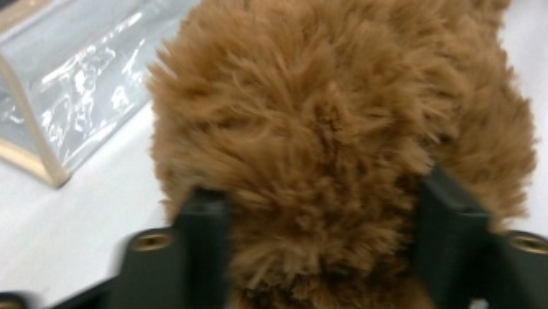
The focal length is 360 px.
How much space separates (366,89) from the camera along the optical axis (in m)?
0.084

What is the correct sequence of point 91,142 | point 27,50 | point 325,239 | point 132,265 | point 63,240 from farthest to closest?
1. point 27,50
2. point 91,142
3. point 63,240
4. point 325,239
5. point 132,265

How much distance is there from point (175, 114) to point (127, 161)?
0.161 m

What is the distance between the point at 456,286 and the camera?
73 mm

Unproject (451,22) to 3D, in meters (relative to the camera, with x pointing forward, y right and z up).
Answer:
(0.101, 0.051, 0.038)

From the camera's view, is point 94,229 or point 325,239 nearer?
point 325,239

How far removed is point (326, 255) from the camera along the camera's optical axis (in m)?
0.084

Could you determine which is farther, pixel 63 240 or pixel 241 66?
pixel 63 240

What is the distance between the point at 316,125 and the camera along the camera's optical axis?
0.081 m

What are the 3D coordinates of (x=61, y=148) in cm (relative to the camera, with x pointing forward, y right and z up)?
(24.8, -14.5, 0.4)

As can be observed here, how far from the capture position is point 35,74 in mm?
307

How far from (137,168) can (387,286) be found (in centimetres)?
18.3

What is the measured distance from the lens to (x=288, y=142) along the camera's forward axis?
0.081m

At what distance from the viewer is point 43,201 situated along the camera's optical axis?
22.2 cm

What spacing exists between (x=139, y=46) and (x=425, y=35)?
0.897 ft

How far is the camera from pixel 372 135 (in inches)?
3.24

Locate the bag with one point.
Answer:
(61, 83)

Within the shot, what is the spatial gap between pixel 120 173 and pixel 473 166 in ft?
0.660

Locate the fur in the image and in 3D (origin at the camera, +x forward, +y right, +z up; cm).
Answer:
[325, 124], at (8.1, 1.2, 0.7)
